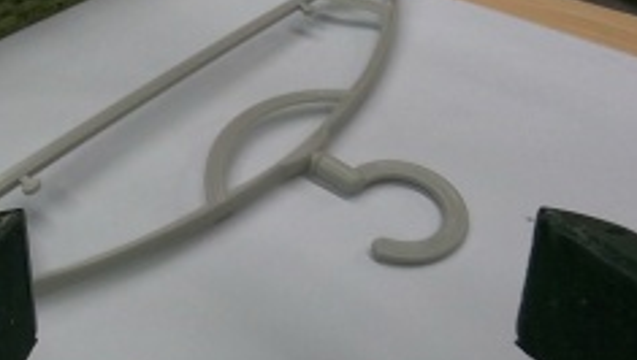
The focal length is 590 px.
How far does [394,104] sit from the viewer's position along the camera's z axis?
36.2 cm

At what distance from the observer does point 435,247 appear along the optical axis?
0.911ft

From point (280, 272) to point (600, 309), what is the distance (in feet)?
0.613

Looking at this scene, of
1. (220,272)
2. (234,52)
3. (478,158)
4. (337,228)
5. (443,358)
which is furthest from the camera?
(234,52)

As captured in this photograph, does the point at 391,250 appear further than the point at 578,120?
No

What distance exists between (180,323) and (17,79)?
0.758 feet

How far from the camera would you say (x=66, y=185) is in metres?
0.300

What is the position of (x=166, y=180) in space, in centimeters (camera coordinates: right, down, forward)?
(-8.1, 0.0, 30.7)

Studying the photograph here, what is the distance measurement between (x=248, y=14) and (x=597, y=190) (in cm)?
25.9

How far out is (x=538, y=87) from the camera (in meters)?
0.377

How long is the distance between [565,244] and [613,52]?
356 millimetres

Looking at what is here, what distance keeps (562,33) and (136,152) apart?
0.291 meters

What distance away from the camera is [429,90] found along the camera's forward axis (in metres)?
0.373

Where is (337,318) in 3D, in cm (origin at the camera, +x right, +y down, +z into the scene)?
(0.7, 5.8, 25.1)

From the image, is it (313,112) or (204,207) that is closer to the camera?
(204,207)

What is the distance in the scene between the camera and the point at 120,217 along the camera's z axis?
286 millimetres

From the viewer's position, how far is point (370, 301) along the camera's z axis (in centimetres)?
25.8

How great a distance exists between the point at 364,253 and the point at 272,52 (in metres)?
0.180

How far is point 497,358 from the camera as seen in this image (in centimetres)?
24.2

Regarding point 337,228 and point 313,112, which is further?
point 313,112

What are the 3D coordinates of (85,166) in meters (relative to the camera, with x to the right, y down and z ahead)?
(-0.129, -0.008, 0.312)

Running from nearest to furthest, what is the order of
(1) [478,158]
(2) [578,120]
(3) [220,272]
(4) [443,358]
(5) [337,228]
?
(4) [443,358] < (3) [220,272] < (5) [337,228] < (1) [478,158] < (2) [578,120]

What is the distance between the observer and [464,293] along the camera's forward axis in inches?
10.40
